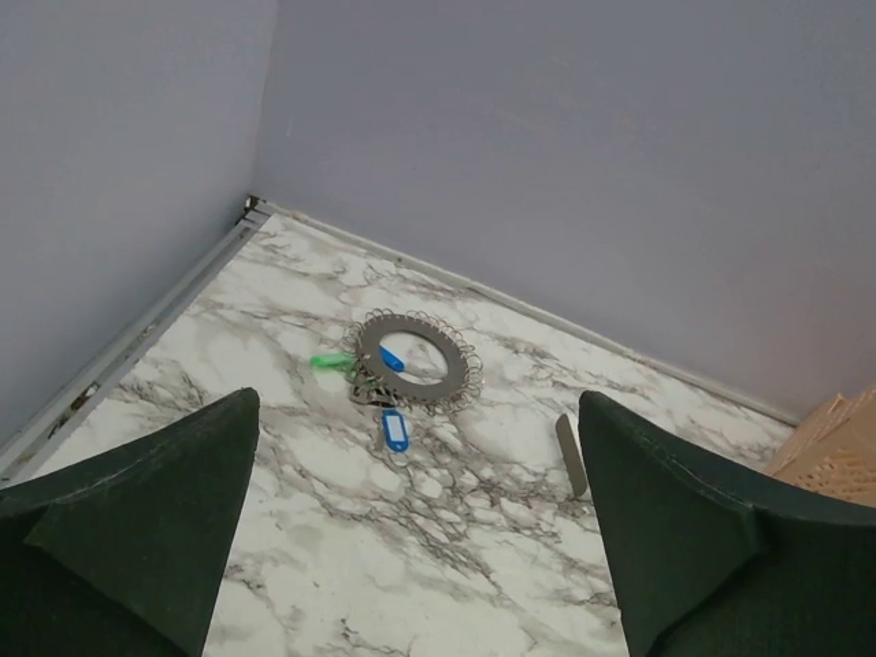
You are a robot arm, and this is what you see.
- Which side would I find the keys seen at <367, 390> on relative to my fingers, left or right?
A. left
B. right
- A. left
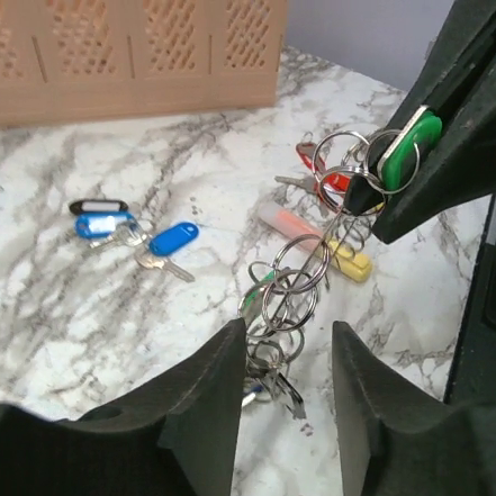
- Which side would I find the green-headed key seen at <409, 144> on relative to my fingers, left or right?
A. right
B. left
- A. right
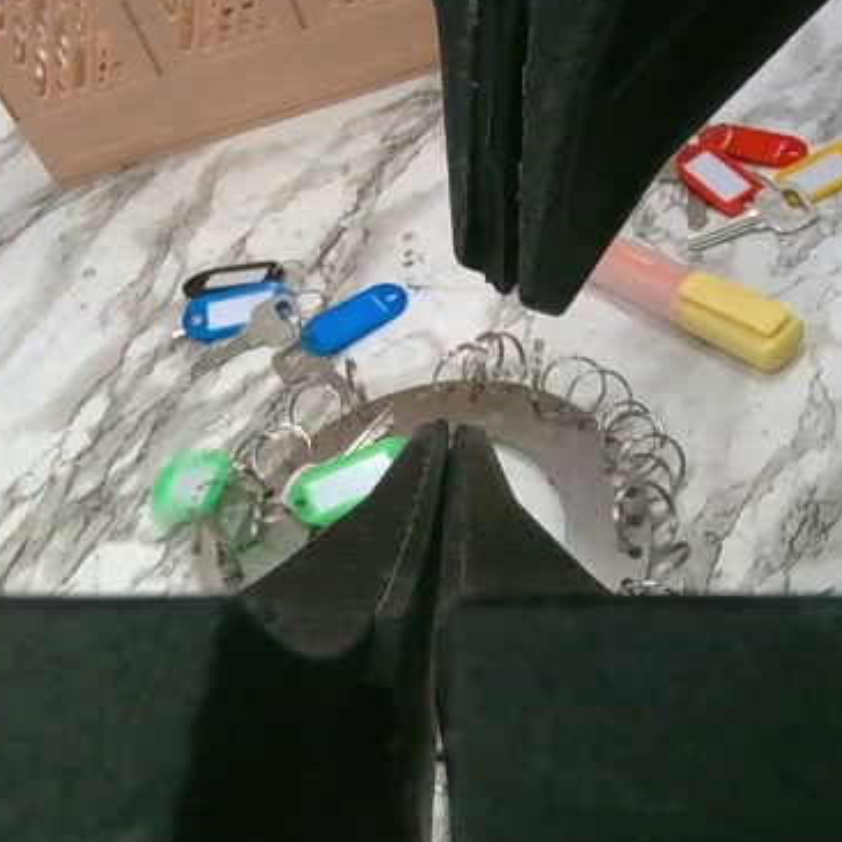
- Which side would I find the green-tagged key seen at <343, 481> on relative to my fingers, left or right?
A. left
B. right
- A. left
